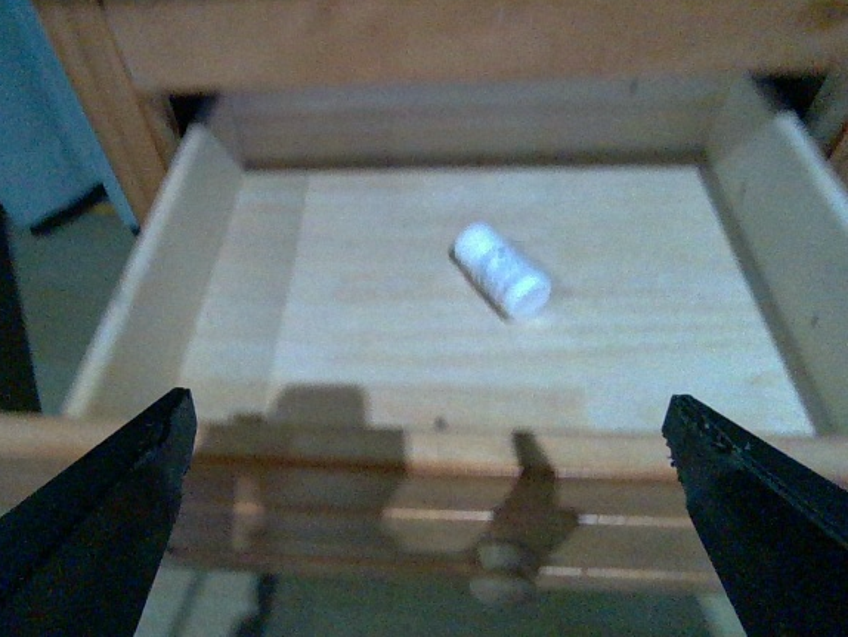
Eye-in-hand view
In the gripper's forward direction, the gap from the tips to the bottle measures 218 millimetres.
The lateral shift required before the jaws line up with the bottle is 64 millimetres right.
